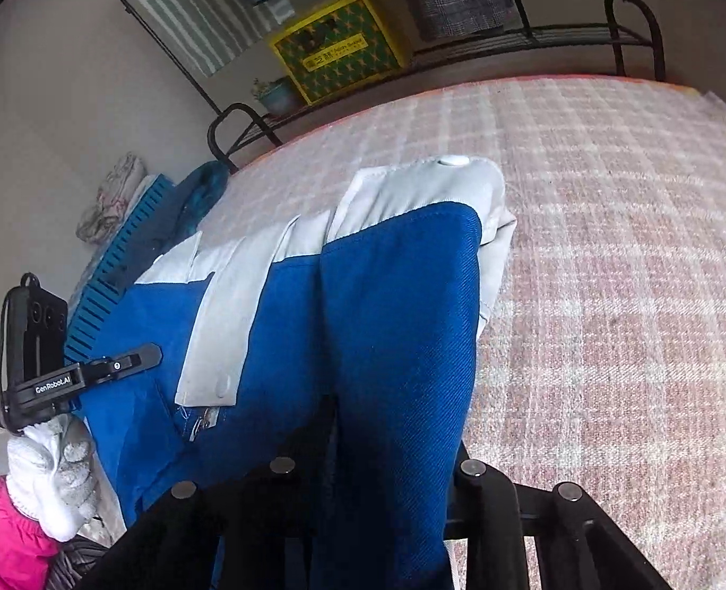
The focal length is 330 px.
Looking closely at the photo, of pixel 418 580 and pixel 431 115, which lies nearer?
pixel 418 580

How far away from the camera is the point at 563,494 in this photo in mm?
60

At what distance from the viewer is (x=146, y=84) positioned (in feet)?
3.747

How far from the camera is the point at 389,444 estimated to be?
0.092 m

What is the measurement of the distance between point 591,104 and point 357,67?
2.335 ft

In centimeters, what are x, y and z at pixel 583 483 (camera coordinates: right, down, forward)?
(9.9, 8.3, 10.3)

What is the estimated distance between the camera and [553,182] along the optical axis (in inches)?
8.09

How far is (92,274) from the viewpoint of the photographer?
1436 mm

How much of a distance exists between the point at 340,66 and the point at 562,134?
0.761m

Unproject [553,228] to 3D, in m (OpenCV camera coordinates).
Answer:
(0.124, -0.046, 0.184)

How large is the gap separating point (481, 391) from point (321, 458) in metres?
0.102

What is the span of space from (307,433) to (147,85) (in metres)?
1.910

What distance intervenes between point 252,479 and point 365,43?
94.4 cm

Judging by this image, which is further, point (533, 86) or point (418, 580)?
point (533, 86)

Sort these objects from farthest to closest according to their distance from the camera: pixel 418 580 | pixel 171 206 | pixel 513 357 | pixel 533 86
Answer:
1. pixel 171 206
2. pixel 533 86
3. pixel 513 357
4. pixel 418 580

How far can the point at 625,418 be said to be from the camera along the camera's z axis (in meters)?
0.108

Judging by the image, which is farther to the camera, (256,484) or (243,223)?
(243,223)

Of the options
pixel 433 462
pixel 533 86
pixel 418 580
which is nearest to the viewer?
pixel 418 580

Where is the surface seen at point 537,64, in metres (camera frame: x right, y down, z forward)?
(0.603, -0.832, 0.814)

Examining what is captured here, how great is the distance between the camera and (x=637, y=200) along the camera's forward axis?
0.536 ft

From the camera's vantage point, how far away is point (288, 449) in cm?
8.4

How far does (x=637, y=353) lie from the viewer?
12.0cm

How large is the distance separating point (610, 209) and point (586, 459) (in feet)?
0.537
